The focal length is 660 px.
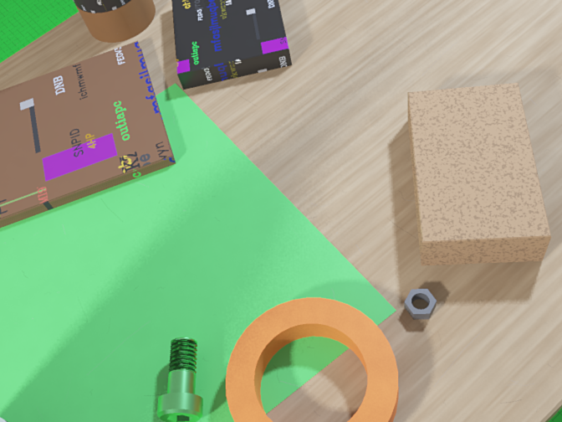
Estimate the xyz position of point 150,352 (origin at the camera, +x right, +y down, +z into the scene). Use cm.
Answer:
(-9.8, 10.6, 49.2)

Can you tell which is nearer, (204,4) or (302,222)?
(302,222)

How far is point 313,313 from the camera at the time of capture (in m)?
0.46

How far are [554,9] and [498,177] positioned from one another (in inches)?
8.87

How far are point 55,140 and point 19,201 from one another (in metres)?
0.07

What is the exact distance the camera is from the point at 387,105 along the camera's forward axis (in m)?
0.58

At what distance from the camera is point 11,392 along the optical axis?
1.613 feet

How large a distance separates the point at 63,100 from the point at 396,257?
35.8 centimetres

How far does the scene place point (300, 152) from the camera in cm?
57.1

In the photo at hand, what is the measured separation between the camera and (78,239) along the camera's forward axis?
558mm

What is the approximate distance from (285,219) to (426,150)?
0.406ft

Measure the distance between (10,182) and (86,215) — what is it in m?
0.08

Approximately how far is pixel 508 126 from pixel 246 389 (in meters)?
0.28

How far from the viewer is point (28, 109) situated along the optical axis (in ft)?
2.09

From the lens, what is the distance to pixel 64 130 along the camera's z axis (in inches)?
24.16

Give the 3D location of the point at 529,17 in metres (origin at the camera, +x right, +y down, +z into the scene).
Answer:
(0.229, -0.178, 0.613)

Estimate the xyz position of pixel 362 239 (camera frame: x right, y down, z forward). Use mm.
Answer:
(64, 22, 516)

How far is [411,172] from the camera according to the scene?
54.2cm

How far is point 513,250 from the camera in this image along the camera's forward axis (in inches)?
18.56
